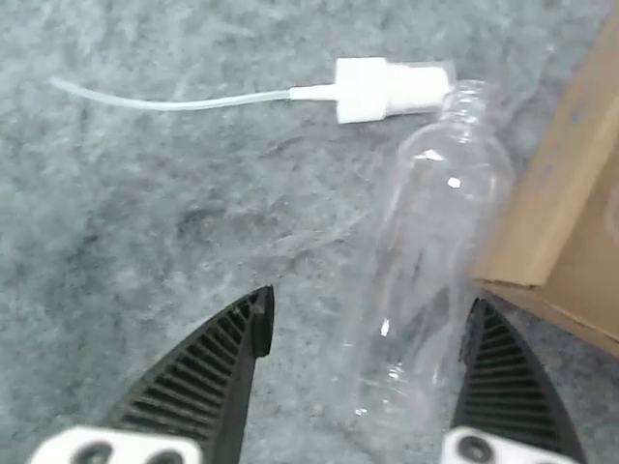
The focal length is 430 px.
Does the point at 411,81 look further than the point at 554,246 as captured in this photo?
Yes

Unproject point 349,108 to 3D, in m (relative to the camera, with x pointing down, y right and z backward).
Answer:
(-0.046, 0.011, -0.160)

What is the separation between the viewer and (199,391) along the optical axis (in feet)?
0.280

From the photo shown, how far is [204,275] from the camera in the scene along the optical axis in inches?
6.70

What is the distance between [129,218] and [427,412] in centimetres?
13.6

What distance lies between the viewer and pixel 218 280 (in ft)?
0.556

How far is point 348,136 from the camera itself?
172mm

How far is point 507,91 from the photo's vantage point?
0.554 ft

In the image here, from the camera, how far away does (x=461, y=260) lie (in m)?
0.162

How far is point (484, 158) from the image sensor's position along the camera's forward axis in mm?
166

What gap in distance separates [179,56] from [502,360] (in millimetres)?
164

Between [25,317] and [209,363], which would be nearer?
[209,363]

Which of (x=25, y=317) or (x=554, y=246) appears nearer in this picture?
(x=554, y=246)

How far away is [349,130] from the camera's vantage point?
0.564ft

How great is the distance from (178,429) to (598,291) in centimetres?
14.9

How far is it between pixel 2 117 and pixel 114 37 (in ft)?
0.193

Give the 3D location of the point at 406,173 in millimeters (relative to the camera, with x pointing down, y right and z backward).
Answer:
(-23, 33, -168)

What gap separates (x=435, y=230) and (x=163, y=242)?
0.347 ft

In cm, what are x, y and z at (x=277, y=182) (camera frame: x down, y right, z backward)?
(-2.0, -1.7, -17.2)

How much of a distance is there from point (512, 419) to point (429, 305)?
7.1cm

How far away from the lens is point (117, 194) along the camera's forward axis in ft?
0.579
